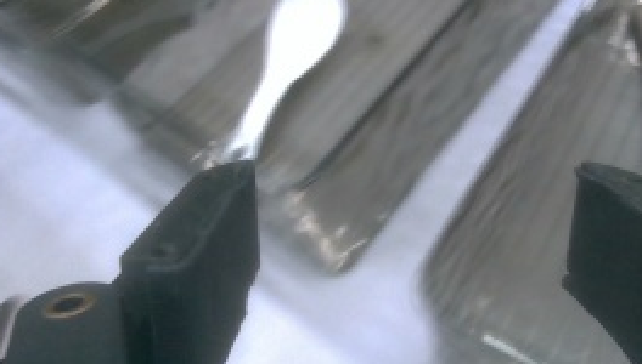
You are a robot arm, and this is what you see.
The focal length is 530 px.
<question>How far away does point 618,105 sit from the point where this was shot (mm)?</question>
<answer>250 millimetres</answer>
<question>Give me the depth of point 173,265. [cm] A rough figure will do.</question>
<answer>7 centimetres</answer>
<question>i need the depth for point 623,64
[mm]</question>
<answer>263 millimetres</answer>
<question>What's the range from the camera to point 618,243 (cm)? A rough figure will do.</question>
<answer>8 centimetres</answer>
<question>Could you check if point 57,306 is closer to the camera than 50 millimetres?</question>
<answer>no</answer>
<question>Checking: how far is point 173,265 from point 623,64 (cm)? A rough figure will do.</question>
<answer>27 centimetres</answer>
